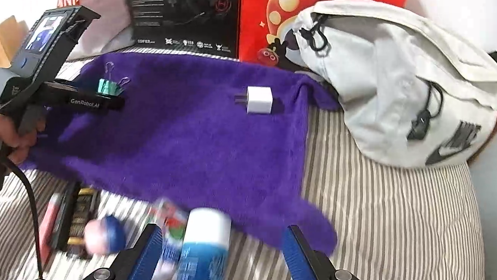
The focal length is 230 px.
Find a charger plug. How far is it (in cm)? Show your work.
Pixel: (259, 99)
Opposite edges: (253, 113), (254, 86)
Apparent size = √((254 - 253)² + (113 - 86)²) = 27 px
True size ≈ 3.3 cm
Depth = focal length · true size / apparent size = 230 · 3.3 / 27 = 28.1 cm
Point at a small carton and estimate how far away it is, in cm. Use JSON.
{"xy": [172, 224], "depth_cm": 17.8}
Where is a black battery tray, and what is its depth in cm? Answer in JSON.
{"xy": [77, 221], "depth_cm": 19.6}
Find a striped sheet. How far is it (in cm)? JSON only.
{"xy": [389, 233], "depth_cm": 19.5}
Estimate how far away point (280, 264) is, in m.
0.185
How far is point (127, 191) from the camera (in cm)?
20.3
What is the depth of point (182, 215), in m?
0.187
